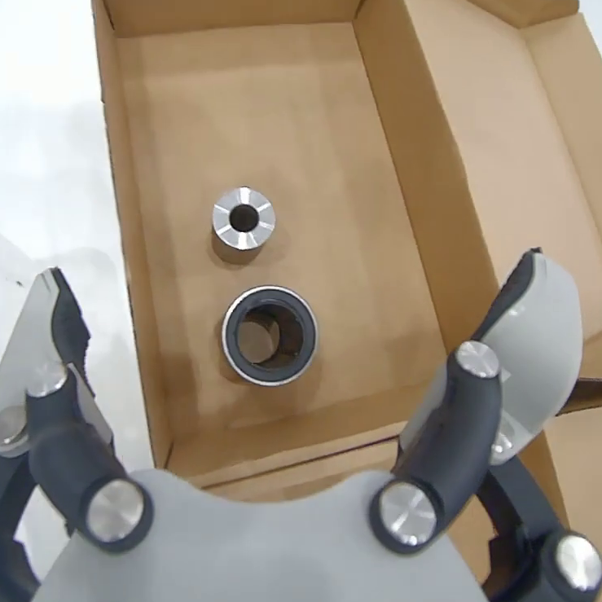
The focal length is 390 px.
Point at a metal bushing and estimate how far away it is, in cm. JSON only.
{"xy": [269, 330], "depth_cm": 26.2}
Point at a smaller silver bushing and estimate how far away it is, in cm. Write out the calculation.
Position in the image: (243, 216)
Edges: (212, 225), (274, 225)
Apparent size = 274 - 212 = 62 px
Actual size ≈ 3.7 cm
Distance from the camera = focal length · actual size / apparent size = 390 · 3.7 / 62 = 23.3 cm
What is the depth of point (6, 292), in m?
0.252
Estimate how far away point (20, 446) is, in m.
0.080
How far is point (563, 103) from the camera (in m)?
0.362
